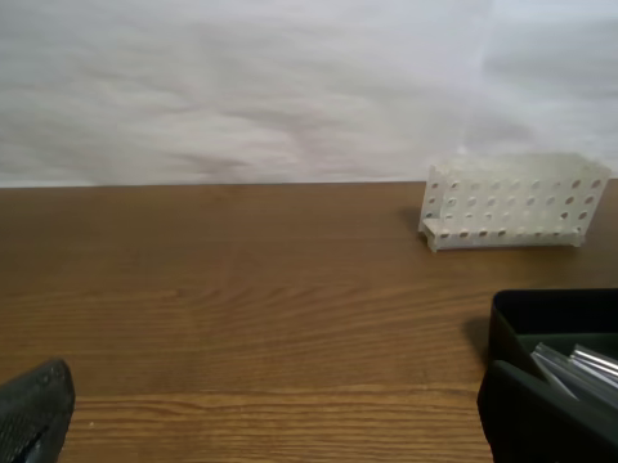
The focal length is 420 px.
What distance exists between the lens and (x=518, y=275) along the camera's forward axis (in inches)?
17.63

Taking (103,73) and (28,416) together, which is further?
(103,73)

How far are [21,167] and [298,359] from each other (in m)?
0.523

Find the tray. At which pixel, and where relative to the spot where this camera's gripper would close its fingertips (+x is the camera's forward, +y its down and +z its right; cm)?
(591, 315), offset (26.7, 3.4, 24.2)

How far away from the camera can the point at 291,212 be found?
1.803 feet

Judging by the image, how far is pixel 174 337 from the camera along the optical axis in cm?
34.6

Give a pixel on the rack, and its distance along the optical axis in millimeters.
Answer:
(515, 199), 468 millimeters

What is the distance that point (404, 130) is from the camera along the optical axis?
0.617 meters

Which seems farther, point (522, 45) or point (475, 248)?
point (522, 45)

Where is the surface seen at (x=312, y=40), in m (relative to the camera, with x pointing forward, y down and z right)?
(0.541, -0.247, 0.004)

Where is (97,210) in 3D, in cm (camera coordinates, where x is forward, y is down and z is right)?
(53.8, -2.9, -28.5)

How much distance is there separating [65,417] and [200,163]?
0.548 m

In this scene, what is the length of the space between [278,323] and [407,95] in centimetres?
38.7

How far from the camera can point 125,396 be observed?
29.3cm

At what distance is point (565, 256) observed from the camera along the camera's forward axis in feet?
1.590

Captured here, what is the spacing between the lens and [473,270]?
451 millimetres

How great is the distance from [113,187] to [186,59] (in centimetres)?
21.6

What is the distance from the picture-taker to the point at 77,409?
0.281 metres

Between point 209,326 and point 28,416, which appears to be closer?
point 28,416
